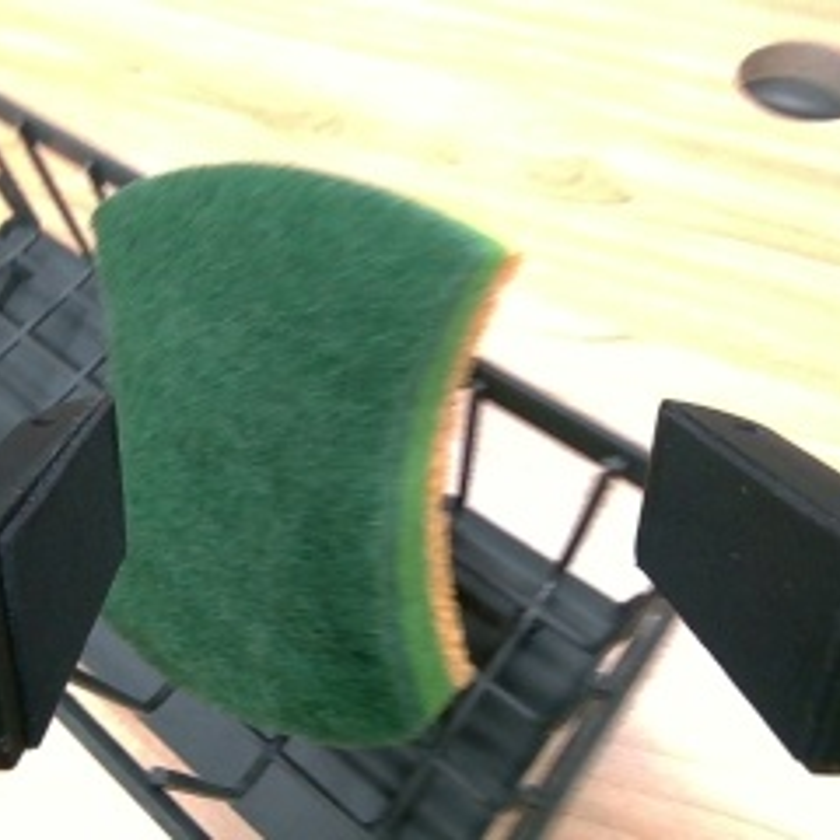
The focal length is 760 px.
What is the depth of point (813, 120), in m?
0.300
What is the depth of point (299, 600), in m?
0.131
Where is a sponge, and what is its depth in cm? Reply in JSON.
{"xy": [299, 288], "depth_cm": 12.1}
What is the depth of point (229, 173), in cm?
12.5
